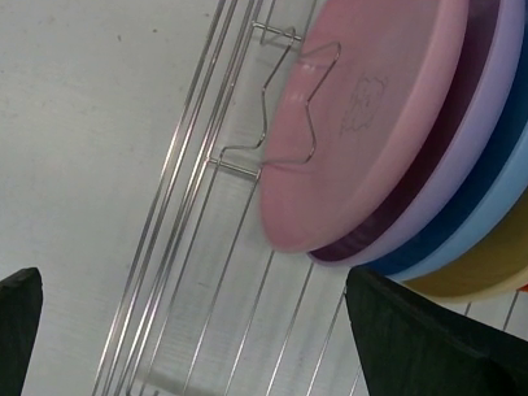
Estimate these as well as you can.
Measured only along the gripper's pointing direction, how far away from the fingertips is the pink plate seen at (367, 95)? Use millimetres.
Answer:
151
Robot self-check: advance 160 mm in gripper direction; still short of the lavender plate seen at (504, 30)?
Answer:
No.
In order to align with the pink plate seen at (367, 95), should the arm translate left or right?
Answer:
right
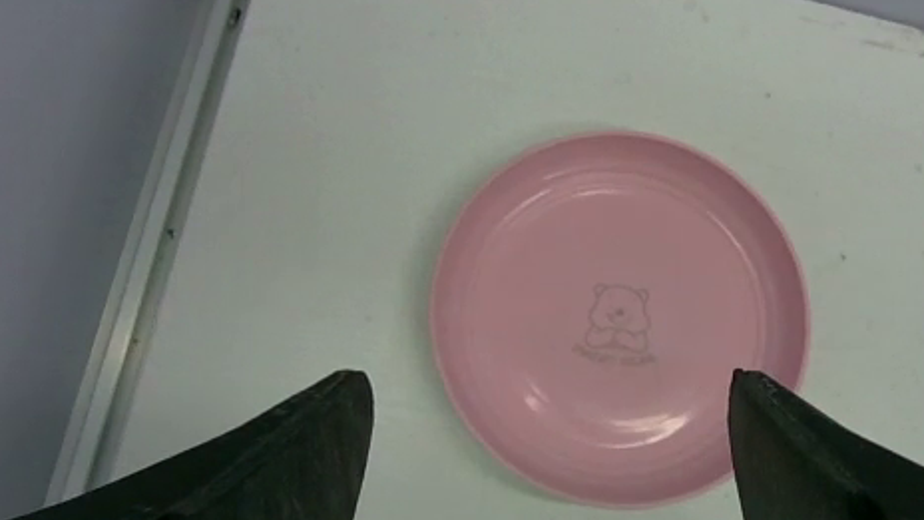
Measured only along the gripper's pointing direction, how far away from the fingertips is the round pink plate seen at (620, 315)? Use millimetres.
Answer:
181
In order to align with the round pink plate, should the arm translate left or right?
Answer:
right
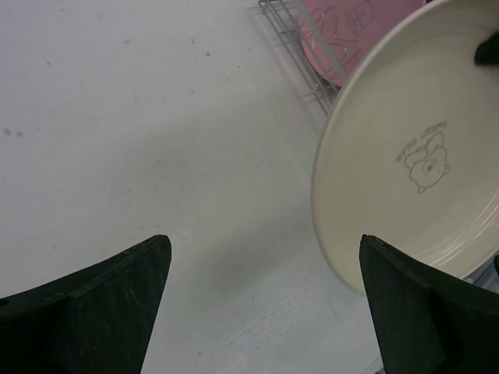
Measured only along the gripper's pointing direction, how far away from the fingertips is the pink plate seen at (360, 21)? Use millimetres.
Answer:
424
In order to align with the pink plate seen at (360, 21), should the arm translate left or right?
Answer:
right
